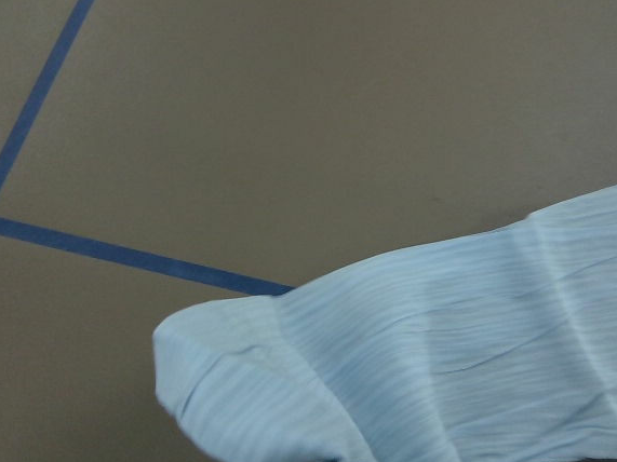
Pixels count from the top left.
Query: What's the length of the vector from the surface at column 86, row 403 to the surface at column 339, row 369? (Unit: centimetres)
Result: I'd say 12.7 cm.
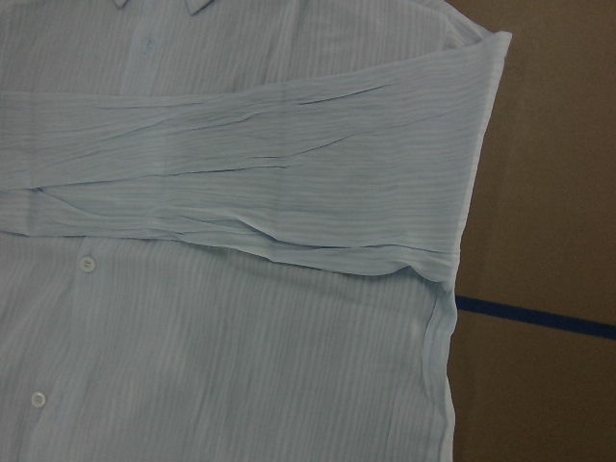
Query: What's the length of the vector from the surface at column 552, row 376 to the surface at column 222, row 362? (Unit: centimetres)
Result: I'd say 23.2 cm.
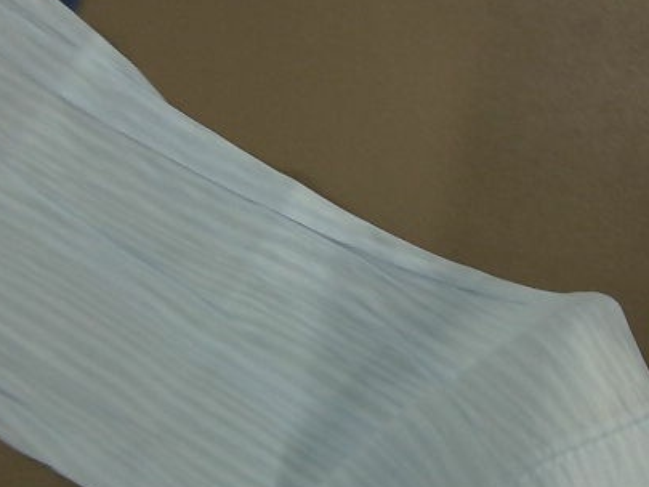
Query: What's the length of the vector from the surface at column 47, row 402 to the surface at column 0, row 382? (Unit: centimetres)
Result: I'd say 1.9 cm.
